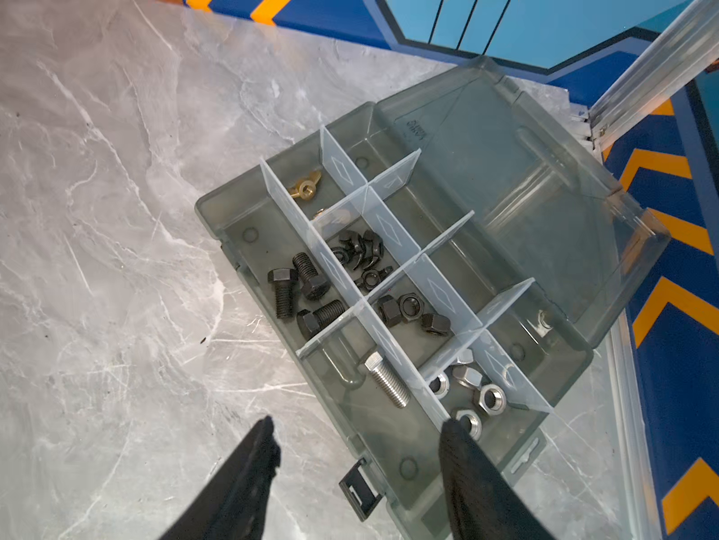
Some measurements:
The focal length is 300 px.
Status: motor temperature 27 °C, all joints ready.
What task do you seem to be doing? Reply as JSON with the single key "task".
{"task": "sorting small hardware"}
Report the depth value at the organiser box @ (215, 205). Answer in cm. Digits only.
26.6
Please tell me the depth of the silver bolt @ (386, 385) as seen from the camera. Answer in cm. Digits only.
26.0
what is distance of the point at (672, 72) to the camera
Answer in cm. Digits only.
33.5
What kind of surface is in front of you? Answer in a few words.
A grey marble-patterned surface
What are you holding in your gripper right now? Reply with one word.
Nothing
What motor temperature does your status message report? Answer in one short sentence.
My motor temperature is 27 °C.
